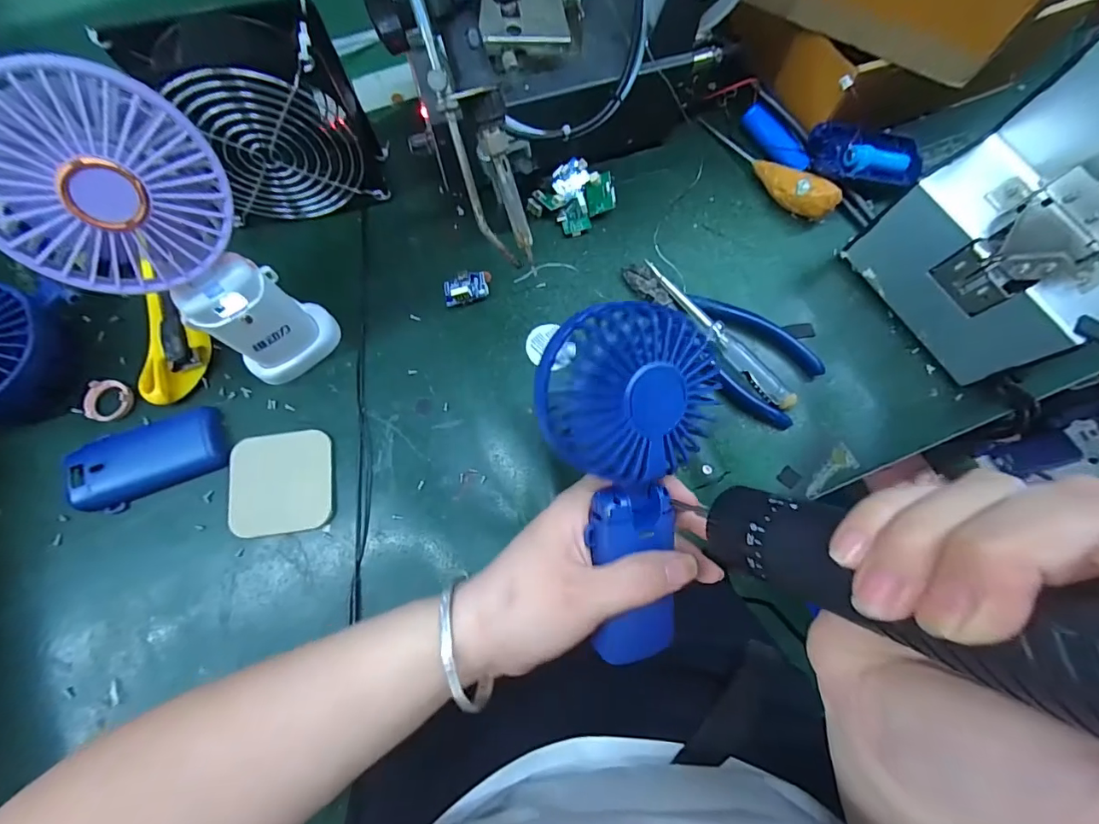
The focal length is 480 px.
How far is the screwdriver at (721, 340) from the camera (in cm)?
33.1
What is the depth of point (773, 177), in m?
0.347
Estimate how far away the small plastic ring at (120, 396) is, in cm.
32.2
